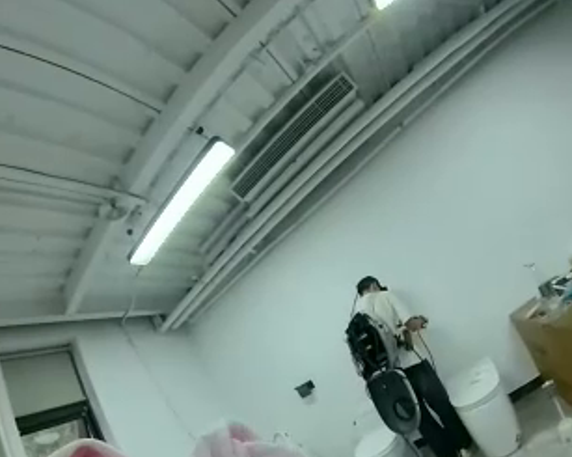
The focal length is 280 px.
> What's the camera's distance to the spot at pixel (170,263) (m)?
2.86
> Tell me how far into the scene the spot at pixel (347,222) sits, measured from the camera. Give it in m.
2.81
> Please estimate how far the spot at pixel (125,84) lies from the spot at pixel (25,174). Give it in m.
0.74
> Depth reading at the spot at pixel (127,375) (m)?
2.25
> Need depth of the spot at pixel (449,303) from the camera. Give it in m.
2.24
